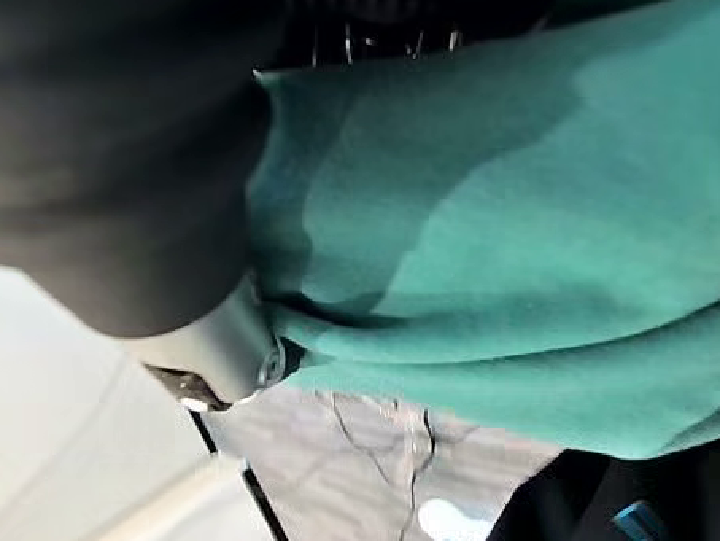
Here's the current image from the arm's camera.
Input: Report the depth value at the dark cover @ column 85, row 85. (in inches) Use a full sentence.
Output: The depth of the dark cover @ column 85, row 85 is 2.4 in.
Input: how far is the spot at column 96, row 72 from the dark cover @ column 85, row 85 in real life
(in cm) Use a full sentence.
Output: The Euclidean distance from the dark cover @ column 85, row 85 to the spot at column 96, row 72 measures 0.2 cm.
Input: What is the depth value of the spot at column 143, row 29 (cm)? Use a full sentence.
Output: The spot at column 143, row 29 is at a depth of 6.2 cm.
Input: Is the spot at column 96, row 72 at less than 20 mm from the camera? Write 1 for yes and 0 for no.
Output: 0
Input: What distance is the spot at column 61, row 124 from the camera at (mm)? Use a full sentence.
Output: The spot at column 61, row 124 sits 64 mm from the camera.
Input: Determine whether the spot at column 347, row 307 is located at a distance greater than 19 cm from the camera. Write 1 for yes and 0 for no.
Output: 0
